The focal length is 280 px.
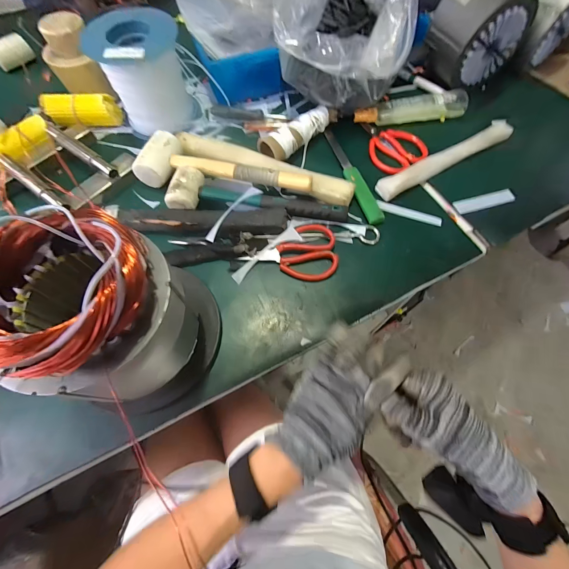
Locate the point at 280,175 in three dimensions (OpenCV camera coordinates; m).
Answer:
(-0.007, -0.174, 0.441)

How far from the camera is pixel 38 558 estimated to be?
53.9 cm

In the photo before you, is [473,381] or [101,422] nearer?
[101,422]

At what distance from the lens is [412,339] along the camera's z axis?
3.648 feet

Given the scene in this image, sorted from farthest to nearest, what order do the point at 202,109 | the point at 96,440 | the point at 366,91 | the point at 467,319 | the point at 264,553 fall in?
the point at 467,319 → the point at 202,109 → the point at 366,91 → the point at 264,553 → the point at 96,440

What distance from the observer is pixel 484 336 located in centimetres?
112.7

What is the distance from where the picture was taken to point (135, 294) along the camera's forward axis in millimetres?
220

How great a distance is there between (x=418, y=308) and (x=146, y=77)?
1.128 meters

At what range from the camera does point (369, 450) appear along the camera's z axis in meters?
1.039

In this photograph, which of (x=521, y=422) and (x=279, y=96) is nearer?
(x=279, y=96)

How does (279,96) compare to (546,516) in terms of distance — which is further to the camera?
(279,96)

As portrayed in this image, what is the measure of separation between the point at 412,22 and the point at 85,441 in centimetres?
69.3

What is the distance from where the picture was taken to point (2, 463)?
0.316 metres

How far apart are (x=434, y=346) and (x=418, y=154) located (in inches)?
33.65

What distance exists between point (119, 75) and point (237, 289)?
1.414 feet

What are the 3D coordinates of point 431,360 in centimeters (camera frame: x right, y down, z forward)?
(58.6, 30.4, 110.5)

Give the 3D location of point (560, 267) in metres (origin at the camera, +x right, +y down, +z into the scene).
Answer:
(1.183, -0.072, 1.191)

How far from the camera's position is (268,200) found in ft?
1.455

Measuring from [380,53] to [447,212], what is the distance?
0.873 feet

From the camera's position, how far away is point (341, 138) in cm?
53.6

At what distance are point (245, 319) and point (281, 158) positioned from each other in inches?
11.48

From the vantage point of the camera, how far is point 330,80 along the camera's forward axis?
46.2 cm

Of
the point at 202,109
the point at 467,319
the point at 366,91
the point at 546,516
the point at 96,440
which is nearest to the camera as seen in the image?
the point at 546,516
